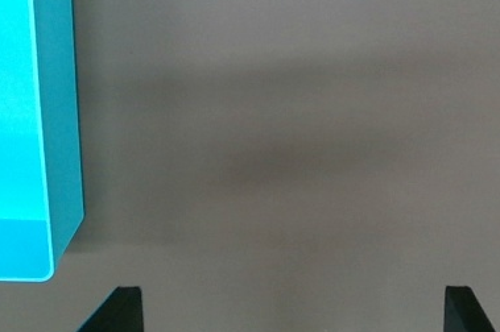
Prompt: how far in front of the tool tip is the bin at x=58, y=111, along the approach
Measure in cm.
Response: It's 32.6 centimeters.

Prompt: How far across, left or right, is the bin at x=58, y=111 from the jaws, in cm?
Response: Close to 24.8 centimeters left.

